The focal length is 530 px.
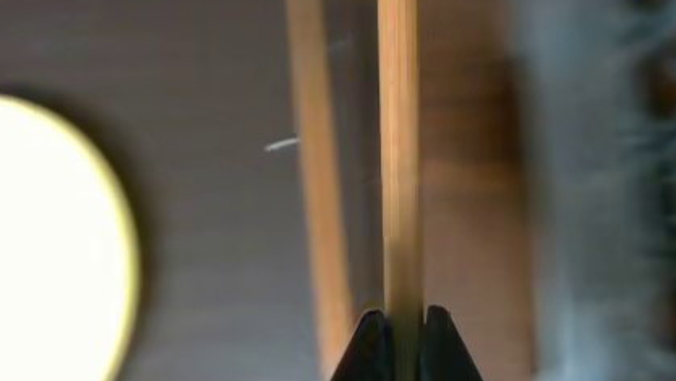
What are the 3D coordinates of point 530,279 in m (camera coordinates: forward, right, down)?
(0.241, 0.091, 0.042)

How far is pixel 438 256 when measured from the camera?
0.249 meters

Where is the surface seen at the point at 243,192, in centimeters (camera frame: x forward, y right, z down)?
(26.3, -4.5, 0.0)

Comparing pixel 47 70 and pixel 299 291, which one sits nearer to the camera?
pixel 299 291

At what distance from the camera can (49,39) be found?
28.9 centimetres

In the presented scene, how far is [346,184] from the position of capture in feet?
0.839

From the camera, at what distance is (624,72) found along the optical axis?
238 mm

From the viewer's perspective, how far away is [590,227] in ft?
0.774

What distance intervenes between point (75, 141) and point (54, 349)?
0.098m

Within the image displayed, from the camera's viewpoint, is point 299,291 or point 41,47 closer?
point 299,291

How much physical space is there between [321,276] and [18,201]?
0.156 meters

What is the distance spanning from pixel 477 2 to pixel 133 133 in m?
0.188

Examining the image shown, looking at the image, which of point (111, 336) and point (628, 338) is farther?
point (111, 336)

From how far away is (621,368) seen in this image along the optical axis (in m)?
0.226

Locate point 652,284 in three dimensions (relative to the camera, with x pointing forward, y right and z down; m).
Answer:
(0.228, 0.144, 0.043)

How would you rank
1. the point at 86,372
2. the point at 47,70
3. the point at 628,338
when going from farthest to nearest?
the point at 47,70, the point at 86,372, the point at 628,338

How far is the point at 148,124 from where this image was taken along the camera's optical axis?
275mm

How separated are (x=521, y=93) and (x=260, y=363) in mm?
180

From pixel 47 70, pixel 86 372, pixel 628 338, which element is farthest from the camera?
pixel 47 70

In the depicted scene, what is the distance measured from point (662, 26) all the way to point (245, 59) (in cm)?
20.8

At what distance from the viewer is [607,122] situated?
0.238 m

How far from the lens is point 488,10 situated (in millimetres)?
262

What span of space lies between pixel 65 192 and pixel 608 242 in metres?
0.263
